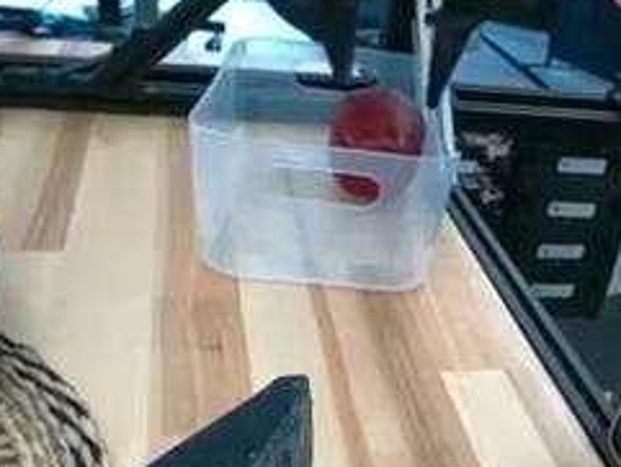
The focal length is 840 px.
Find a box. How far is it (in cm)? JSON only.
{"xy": [284, 230], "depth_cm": 43.6}
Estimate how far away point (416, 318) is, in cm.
43.8
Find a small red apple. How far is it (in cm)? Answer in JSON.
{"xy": [377, 122], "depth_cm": 53.1}
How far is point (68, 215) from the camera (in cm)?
48.3
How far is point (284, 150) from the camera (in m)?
0.412
